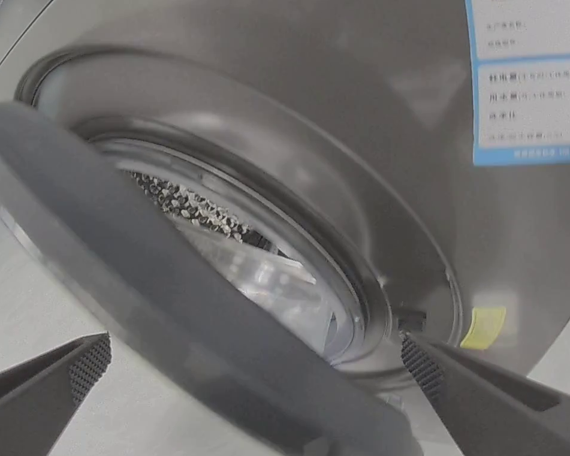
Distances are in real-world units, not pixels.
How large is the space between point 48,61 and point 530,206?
0.249 m

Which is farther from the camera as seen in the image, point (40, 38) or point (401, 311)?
point (401, 311)

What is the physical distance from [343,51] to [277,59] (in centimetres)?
2.3

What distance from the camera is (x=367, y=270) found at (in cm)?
18.0

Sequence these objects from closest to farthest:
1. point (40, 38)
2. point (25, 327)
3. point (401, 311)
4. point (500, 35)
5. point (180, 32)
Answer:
point (500, 35), point (180, 32), point (40, 38), point (401, 311), point (25, 327)

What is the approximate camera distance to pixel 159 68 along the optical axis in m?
0.117

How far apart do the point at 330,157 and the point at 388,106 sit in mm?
34

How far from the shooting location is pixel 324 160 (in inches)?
4.97

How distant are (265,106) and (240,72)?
0.66 inches

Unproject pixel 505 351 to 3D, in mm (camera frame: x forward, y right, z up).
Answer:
(179, 144, -83)

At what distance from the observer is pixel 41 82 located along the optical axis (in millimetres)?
154

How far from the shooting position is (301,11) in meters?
0.080

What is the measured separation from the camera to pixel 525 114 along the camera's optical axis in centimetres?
7.9

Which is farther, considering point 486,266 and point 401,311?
point 401,311

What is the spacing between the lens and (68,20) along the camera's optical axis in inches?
4.17

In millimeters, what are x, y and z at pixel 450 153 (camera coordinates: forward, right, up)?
(100, 57, 24)

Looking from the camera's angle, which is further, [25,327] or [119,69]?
[25,327]

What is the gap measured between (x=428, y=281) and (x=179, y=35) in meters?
0.165

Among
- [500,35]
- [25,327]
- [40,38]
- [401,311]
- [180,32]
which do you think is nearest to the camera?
[500,35]

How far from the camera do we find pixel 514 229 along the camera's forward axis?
0.113 m

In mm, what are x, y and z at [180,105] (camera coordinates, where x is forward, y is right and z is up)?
(133, -49, 57)

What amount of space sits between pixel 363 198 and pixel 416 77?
59 millimetres

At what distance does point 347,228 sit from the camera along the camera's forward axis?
15.7 cm
